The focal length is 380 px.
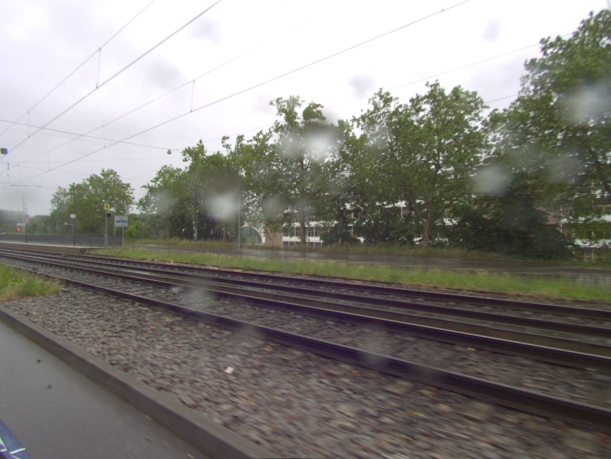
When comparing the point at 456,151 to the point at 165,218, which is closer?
the point at 456,151

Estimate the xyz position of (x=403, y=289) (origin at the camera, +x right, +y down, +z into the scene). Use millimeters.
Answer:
(2191, 1298, 8631)

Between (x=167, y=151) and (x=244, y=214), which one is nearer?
(x=167, y=151)

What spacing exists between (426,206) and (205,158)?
22.5m

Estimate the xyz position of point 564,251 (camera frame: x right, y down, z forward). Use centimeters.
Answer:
(1613, 133, 2460)

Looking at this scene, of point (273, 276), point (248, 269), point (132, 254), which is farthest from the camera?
point (132, 254)

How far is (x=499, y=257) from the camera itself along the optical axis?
25.3 metres

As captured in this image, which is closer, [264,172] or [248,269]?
[248,269]

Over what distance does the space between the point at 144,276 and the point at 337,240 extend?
23.9m

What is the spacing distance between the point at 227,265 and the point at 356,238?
83.9 feet

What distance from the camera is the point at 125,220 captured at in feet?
199

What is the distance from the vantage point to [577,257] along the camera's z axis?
23.6 metres

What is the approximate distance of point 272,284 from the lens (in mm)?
9386

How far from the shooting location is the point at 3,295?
786 centimetres

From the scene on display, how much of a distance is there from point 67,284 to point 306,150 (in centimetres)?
2416

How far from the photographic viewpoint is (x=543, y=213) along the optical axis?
26364 millimetres

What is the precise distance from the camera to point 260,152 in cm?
3359

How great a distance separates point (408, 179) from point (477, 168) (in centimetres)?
467

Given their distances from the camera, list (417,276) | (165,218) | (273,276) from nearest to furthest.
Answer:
1. (417,276)
2. (273,276)
3. (165,218)

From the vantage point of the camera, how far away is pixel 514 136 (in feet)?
81.2

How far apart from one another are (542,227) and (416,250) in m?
7.91

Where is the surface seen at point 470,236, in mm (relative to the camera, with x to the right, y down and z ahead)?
(11413, 512, 26951)

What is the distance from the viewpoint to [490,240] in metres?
25.8
